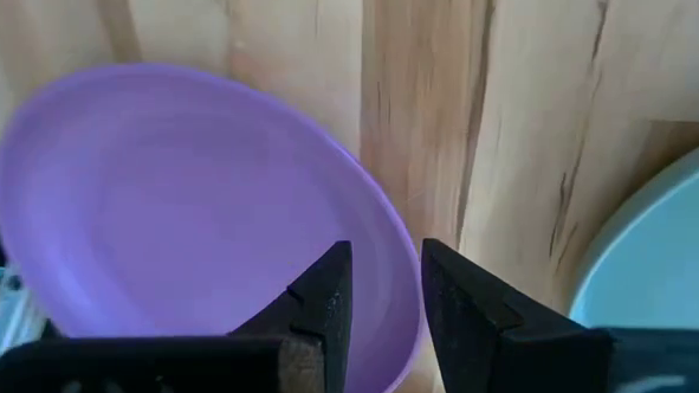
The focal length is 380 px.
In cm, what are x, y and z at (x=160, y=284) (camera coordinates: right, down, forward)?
(-10.2, 4.7, 20.6)

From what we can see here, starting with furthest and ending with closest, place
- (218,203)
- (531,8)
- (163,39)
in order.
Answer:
(218,203) > (163,39) > (531,8)

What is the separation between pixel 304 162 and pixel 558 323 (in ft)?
0.342

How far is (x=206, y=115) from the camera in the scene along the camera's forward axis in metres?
0.144

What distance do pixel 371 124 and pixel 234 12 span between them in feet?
0.210

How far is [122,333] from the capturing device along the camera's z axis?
217 millimetres

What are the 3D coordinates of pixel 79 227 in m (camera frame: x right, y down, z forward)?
(-0.133, 0.015, 0.187)

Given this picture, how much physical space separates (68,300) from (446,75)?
0.728 feet

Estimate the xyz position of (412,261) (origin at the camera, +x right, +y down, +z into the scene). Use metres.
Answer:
(0.024, 0.025, 0.148)

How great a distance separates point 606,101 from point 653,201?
37 mm

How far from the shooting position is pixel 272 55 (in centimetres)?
14.1

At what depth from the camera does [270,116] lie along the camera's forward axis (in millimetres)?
138

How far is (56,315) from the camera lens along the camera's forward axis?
8.19 inches

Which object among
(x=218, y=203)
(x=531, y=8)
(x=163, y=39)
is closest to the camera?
(x=531, y=8)

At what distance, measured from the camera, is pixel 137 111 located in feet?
0.481

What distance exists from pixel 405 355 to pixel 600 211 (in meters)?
0.100

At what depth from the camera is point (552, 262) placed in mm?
162

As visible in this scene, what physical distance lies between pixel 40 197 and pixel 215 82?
112 mm

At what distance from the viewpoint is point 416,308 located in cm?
16.1

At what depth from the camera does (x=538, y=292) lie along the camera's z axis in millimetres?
171

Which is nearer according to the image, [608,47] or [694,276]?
[608,47]

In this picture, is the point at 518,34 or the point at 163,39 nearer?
the point at 518,34

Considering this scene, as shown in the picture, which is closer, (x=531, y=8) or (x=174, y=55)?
(x=531, y=8)
